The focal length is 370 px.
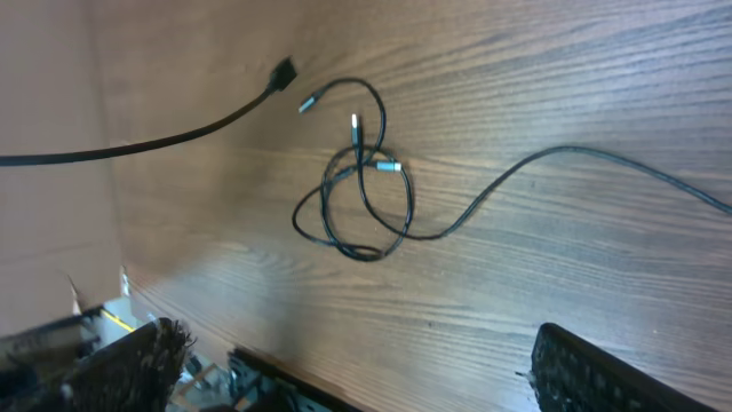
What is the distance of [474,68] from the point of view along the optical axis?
14.43 inches

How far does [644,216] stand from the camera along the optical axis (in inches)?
12.21

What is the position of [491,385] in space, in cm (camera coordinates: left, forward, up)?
(-14.4, 41.2, -20.2)

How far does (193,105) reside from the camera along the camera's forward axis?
2.056 feet

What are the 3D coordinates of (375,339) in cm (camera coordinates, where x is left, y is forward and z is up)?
(-1.7, 49.3, -17.9)

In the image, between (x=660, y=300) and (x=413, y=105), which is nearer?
(x=660, y=300)

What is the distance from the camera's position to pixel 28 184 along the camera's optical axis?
72.1 cm

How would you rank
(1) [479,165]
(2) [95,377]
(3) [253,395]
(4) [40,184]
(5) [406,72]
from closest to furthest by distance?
1. (2) [95,377]
2. (1) [479,165]
3. (5) [406,72]
4. (3) [253,395]
5. (4) [40,184]

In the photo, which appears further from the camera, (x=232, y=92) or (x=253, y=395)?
(x=253, y=395)

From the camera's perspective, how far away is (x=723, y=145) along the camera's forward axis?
0.277 metres

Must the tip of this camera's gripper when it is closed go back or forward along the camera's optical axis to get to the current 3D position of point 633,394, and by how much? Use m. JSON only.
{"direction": "back", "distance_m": 0.033}

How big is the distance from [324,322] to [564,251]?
338 mm

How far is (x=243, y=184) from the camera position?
0.591m

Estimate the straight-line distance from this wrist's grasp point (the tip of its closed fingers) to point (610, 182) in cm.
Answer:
31.6

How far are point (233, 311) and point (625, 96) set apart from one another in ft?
2.098

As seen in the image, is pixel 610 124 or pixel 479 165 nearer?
pixel 610 124

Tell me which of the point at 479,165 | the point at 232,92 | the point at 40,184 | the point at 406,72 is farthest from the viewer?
the point at 40,184

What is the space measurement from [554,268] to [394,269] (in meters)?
0.179

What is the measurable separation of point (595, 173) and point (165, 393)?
1.162ft

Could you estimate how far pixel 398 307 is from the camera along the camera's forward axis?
1.525 feet

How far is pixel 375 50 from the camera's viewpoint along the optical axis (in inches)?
16.67

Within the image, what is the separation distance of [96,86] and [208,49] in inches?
15.75

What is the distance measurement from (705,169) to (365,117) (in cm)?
31.7

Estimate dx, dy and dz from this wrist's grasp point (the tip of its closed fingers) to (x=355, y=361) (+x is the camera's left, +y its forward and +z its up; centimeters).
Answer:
(1.1, 42.5, -18.5)

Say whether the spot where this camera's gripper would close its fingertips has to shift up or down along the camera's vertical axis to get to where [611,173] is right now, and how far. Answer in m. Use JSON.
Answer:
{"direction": "up", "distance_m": 0.062}

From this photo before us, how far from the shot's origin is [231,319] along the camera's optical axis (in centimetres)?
67.2

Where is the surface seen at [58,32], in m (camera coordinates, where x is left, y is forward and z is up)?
(0.609, 0.737, 0.344)
